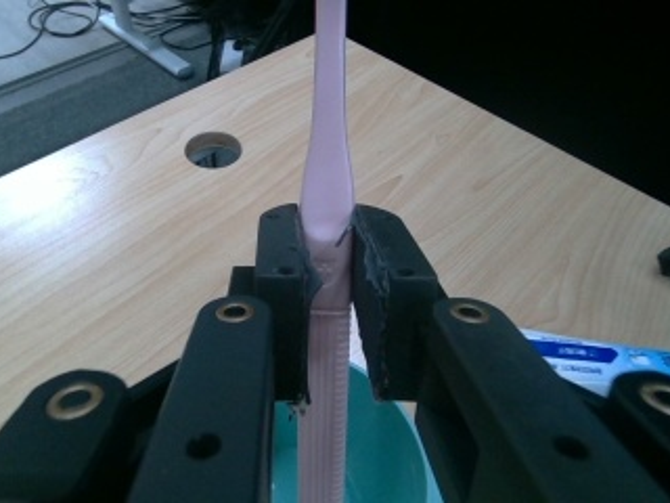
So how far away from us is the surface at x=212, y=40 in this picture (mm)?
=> 1551 millimeters.
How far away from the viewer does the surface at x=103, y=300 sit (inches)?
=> 11.2 inches.
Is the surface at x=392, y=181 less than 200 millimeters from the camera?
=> No.
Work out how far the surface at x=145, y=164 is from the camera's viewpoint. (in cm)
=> 36.5 centimeters.
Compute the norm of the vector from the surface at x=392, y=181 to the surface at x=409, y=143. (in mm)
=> 58 millimeters.
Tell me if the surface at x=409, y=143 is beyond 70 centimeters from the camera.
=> No.
